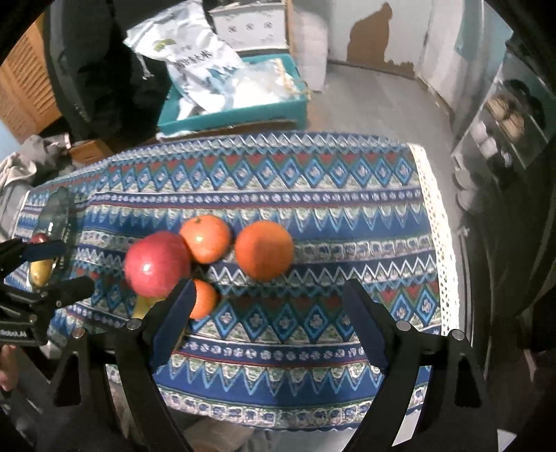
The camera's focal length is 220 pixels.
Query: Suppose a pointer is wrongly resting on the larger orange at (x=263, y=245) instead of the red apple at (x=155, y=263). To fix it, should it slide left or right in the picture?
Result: left
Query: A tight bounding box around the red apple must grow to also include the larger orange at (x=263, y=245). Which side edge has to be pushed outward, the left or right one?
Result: right
